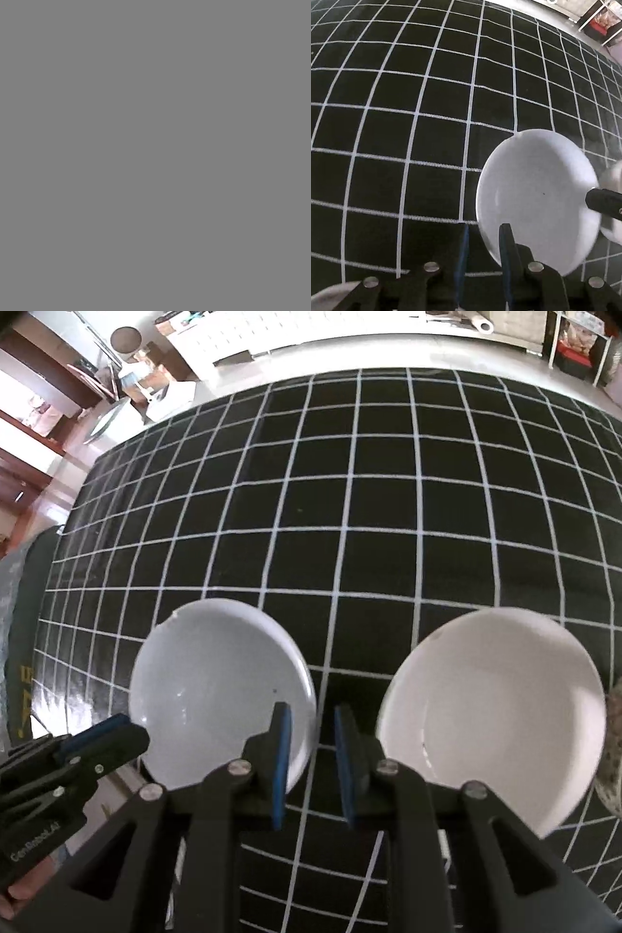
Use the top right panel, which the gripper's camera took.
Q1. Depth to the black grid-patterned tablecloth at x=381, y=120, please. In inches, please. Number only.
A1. 7.0

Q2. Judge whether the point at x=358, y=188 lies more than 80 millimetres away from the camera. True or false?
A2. true

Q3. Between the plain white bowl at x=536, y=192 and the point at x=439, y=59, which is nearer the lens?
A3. plain white bowl at x=536, y=192

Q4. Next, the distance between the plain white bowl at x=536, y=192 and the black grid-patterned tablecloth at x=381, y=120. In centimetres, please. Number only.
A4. 15.3

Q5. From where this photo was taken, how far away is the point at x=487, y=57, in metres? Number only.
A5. 0.236

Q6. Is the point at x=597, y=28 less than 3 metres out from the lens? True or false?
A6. true

